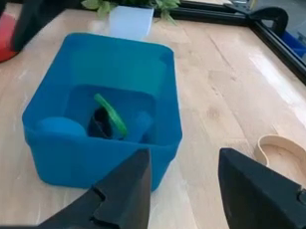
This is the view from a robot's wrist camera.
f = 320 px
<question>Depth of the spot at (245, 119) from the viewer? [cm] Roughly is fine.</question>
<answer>42 cm</answer>
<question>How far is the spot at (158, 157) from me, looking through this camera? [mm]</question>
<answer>258 mm</answer>
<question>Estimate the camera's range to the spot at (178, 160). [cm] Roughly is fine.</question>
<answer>33 cm</answer>
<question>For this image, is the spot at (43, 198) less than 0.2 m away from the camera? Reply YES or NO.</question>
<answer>NO</answer>
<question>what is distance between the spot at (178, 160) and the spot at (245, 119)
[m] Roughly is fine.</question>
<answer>0.13 m</answer>
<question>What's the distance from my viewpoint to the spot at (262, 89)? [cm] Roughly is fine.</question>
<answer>49 cm</answer>
